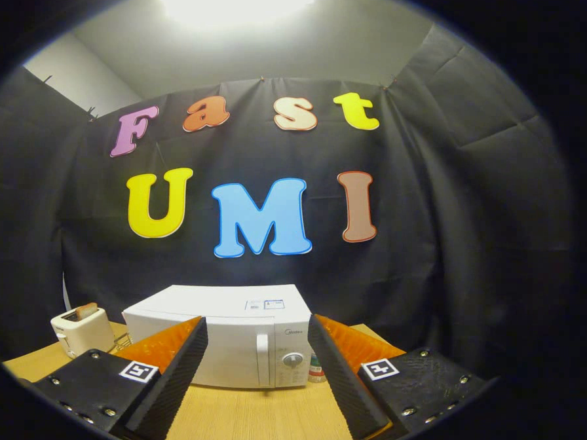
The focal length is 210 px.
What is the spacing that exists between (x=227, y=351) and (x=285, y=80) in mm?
1302

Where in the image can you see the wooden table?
(255,416)

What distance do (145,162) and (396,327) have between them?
4.364ft

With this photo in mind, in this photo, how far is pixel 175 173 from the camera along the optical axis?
0.759 m

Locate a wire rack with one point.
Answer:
[120,342]

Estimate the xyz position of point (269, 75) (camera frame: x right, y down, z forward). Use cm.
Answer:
(-10.1, -106.9, 107.2)

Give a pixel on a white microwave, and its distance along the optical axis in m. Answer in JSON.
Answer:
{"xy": [235, 330], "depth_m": 0.318}

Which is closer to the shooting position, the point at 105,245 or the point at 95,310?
the point at 95,310

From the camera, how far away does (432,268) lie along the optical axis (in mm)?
671

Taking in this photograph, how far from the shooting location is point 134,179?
2.403 feet

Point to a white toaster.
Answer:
(82, 330)

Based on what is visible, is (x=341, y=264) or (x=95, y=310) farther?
(x=341, y=264)

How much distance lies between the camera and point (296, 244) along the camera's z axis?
2.404 ft

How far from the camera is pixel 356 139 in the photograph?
84.2 cm

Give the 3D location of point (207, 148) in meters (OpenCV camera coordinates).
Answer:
(-0.344, -0.346, 0.796)

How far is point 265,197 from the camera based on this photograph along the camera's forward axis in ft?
2.494

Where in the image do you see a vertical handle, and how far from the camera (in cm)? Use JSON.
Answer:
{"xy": [263, 359], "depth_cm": 31.3}

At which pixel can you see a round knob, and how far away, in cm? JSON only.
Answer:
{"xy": [293, 359], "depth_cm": 32.6}

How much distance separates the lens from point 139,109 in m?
0.822

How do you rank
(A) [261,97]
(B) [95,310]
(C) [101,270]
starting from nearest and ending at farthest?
(B) [95,310] < (C) [101,270] < (A) [261,97]

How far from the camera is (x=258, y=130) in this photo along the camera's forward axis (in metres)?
0.824

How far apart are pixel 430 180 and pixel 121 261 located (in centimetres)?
128.9

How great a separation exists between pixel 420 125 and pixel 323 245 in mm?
749
